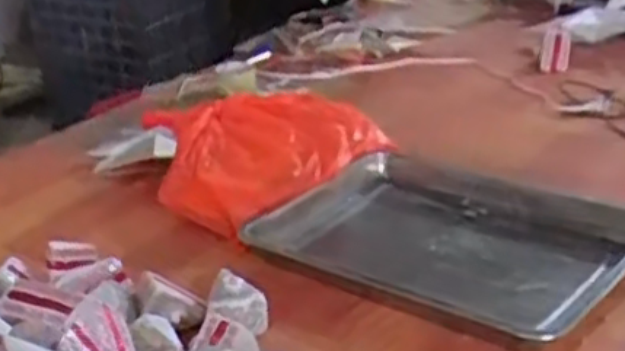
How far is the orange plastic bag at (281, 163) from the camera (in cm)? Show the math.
Opposite edges: (157, 192), (392, 145)
True size ≈ 35.2 cm
Size in the image = sqrt((392 - 157)^2 + (192 - 145)^2) = 240 px
Focal length ≈ 880 px
Distance from the camera = focal length * true size / size in the image = 880 * 35.2 / 240 = 129.1 cm
